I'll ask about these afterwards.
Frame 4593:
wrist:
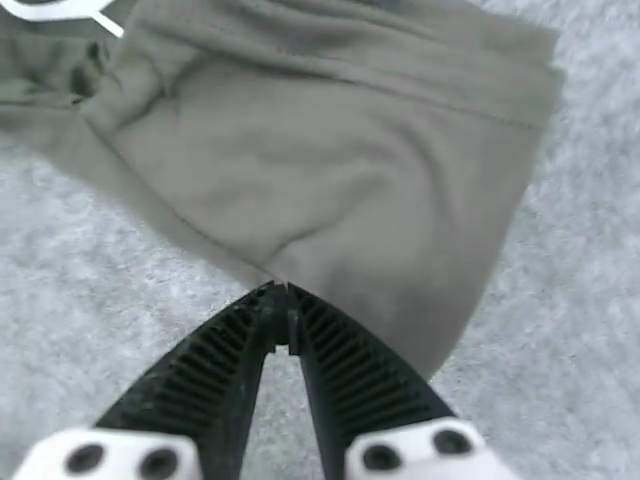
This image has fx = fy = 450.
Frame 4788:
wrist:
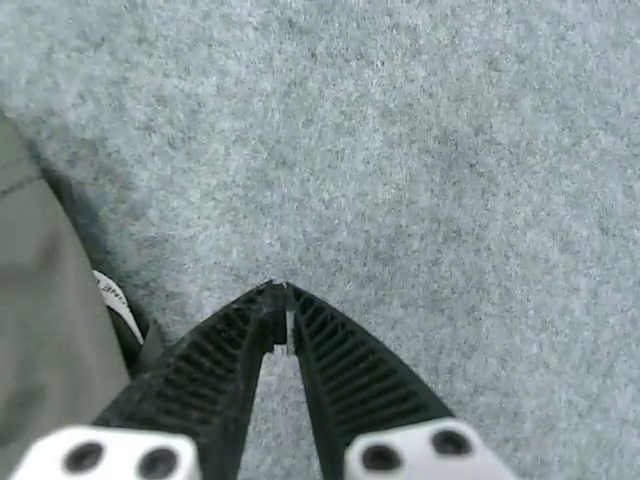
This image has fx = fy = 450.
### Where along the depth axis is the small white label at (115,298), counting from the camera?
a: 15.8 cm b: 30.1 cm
a

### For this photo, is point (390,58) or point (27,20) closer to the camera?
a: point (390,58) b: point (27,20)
b

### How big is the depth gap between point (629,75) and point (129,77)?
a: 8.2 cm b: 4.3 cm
a

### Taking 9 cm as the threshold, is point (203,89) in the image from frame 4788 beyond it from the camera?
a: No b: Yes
b

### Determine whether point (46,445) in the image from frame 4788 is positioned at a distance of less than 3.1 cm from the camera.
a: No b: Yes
a

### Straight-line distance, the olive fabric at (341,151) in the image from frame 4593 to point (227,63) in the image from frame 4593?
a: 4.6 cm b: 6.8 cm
a

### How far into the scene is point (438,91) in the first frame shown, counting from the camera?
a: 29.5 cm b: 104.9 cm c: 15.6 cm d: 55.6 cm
c

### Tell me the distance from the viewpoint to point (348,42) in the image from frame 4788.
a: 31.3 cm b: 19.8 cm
b

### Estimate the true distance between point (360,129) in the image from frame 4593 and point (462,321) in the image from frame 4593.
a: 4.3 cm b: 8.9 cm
b

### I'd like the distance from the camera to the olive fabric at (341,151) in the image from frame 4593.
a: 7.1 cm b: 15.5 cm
b

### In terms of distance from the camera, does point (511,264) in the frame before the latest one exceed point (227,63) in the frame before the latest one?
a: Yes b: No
a

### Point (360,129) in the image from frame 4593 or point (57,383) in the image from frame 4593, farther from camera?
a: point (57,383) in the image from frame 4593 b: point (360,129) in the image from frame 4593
a

